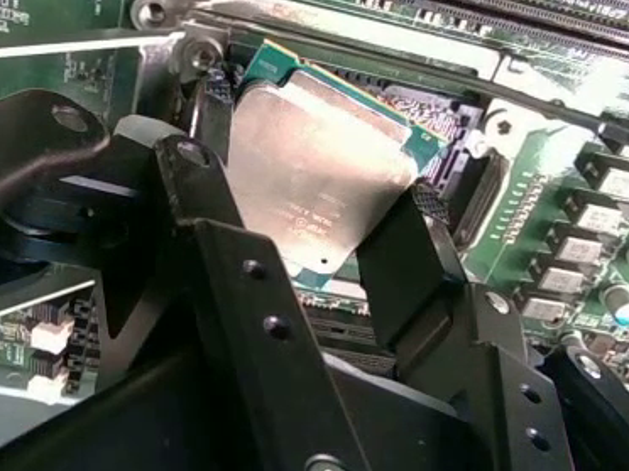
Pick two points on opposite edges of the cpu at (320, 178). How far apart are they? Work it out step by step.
True span: about 4.0 cm
Edges: (232, 124), (381, 216)
Span in pixels = sqrt((381 - 232)^2 + (216 - 124)^2) = 175 px
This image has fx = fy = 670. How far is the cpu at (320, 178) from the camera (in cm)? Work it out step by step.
Distance from the camera = focal length * true span / span in pixels = 670 * 4.0 / 175 = 15.3 cm
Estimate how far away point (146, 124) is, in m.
0.129
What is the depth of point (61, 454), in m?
0.062
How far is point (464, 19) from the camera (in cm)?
14.3
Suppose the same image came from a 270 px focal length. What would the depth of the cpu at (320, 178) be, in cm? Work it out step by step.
Distance from the camera = focal length * true span / span in pixels = 270 * 4.0 / 175 = 6.2 cm
